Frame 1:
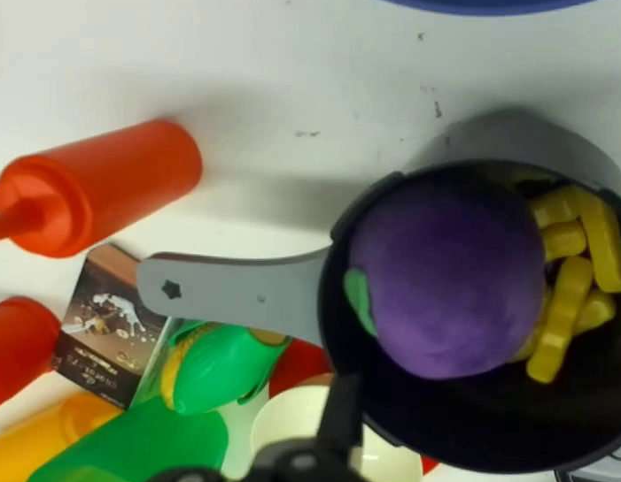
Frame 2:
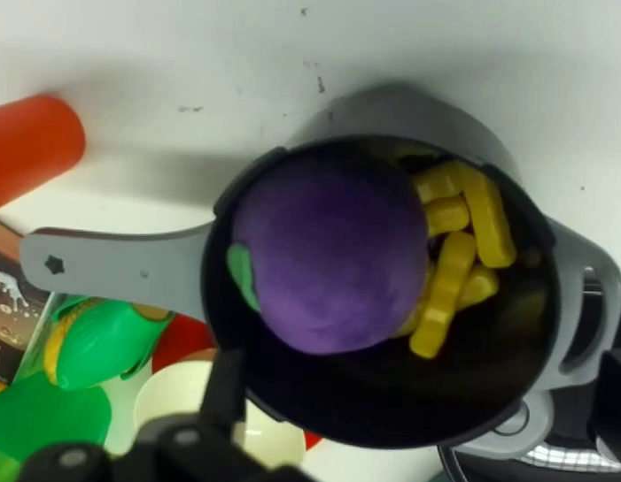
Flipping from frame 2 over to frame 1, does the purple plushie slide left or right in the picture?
Right
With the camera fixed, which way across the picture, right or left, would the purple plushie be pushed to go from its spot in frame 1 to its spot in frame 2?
Left
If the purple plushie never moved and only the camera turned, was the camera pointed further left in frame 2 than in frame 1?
No
